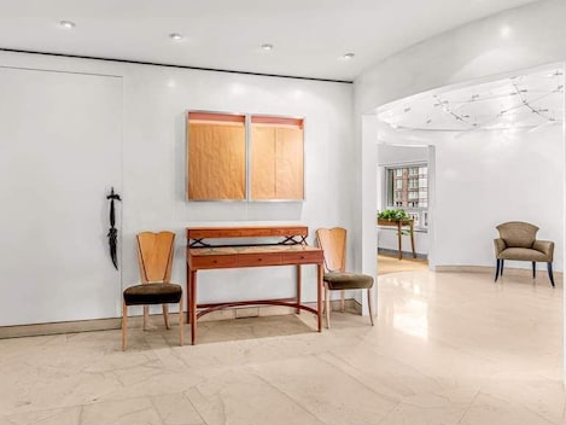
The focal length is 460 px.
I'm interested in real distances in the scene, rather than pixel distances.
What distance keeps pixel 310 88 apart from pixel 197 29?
1.79 meters

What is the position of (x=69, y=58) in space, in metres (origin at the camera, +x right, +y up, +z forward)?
(-2.09, 1.51, 4.40)

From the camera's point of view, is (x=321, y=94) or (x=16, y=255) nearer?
(x=16, y=255)

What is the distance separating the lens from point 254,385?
3.23 metres

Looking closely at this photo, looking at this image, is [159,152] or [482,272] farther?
[482,272]

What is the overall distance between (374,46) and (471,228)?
510cm

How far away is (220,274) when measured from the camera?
4.95m

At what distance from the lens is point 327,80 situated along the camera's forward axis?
5.35m

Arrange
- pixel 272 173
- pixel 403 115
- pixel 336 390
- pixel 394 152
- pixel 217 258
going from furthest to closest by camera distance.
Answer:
pixel 394 152 > pixel 403 115 > pixel 272 173 > pixel 217 258 > pixel 336 390

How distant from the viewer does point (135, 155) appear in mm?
4618

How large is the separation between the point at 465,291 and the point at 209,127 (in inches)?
171

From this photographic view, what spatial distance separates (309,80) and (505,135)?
454 centimetres

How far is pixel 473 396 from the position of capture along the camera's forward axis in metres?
3.09

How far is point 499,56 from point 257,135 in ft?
8.03

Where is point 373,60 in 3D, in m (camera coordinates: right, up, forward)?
(0.93, 1.56, 4.74)

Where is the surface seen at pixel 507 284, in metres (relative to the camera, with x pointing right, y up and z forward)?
(3.44, -1.10, 7.16)

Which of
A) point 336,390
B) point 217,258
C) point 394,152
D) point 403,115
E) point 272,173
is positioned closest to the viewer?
point 336,390

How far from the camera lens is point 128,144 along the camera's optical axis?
4591mm

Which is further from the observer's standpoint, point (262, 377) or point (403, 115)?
point (403, 115)

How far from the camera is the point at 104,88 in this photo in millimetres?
4510

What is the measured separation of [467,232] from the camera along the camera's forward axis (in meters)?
8.36

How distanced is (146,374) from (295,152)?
2820 millimetres

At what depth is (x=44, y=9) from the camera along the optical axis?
339 cm
